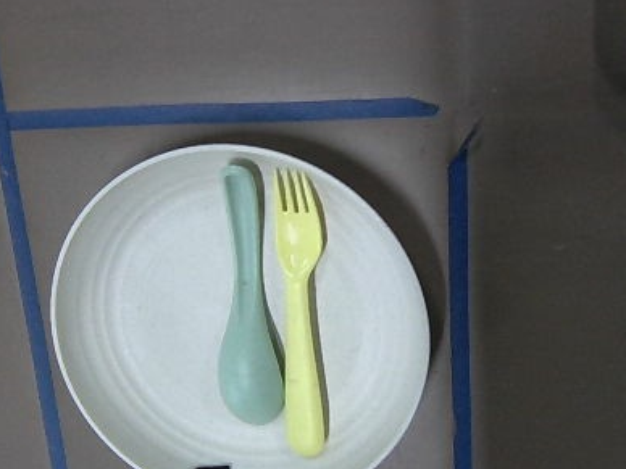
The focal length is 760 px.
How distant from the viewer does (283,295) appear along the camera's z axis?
413mm

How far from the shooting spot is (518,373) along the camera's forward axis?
405mm

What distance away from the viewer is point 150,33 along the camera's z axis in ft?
1.284

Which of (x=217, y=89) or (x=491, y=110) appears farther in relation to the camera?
(x=217, y=89)

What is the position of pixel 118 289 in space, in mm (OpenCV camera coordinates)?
(-107, 30, 431)

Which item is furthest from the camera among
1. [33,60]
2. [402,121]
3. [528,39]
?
[33,60]

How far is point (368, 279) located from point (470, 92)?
111 mm

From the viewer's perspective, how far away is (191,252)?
0.421 m

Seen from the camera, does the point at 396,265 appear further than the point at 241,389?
No

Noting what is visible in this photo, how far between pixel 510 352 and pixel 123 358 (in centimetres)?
21.8

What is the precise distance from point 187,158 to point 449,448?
217mm

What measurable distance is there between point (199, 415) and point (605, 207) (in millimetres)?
258

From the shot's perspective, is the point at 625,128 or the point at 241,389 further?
the point at 241,389

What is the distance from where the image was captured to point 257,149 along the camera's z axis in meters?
0.374

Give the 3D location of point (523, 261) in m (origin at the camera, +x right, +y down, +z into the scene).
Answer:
(0.110, 0.014, 0.387)

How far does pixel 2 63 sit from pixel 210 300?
0.538 ft

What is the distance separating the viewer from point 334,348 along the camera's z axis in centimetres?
41.9

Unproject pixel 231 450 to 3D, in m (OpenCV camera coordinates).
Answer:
(-0.047, 0.127, 0.450)

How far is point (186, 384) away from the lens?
0.445m

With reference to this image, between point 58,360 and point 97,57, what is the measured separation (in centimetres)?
16.2

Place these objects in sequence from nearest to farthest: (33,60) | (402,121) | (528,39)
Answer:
(528,39)
(402,121)
(33,60)

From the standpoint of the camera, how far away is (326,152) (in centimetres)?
39.3

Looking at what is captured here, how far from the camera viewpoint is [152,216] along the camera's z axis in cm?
41.5
